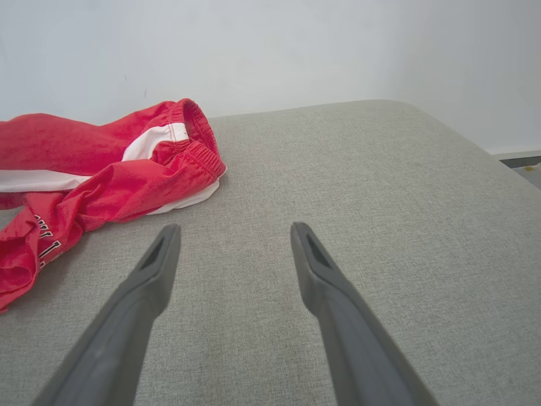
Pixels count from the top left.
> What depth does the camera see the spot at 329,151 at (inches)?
around 13.8 inches
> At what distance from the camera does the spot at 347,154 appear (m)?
around 0.346 metres
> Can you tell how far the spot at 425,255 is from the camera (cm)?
around 24.0 centimetres
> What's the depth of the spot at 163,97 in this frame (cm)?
around 61.1 centimetres
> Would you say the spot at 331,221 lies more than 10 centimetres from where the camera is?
yes
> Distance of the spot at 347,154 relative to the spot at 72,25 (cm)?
around 58.1 centimetres
